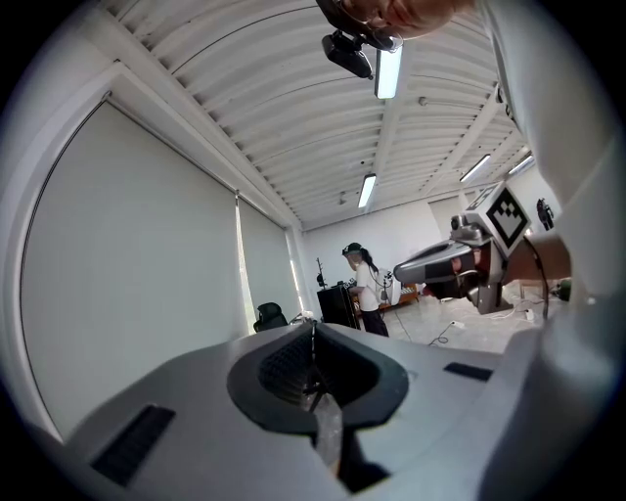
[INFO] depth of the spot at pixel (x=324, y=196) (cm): 322.8
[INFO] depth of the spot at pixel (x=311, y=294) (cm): 354.0
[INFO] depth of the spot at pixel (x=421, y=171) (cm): 281.4
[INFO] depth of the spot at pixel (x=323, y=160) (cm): 214.3
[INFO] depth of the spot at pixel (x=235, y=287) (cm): 145.5
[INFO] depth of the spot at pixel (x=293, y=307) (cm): 284.7
